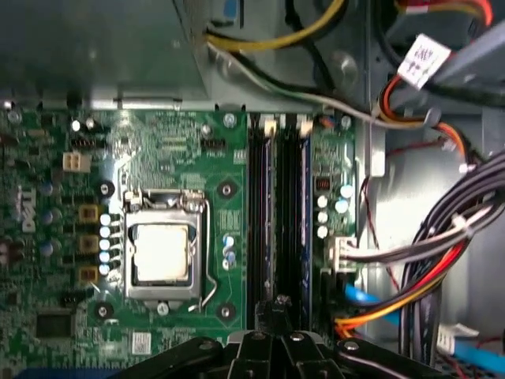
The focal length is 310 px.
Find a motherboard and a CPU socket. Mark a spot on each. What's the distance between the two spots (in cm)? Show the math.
Motherboard: pixel (151, 224), depth ≈ 18.9 cm
CPU socket: pixel (162, 266), depth ≈ 18.7 cm
Offset across the image ≈ 2.6 cm
Depth offset = 18.9 - 18.7 = 0.2 cm
Total distance = √(offset across the image² + depth offset²) = √(2.6² + 0.2²) = 2.6 cm
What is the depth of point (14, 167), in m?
0.191
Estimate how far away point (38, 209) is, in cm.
19.2
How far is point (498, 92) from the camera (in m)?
0.137
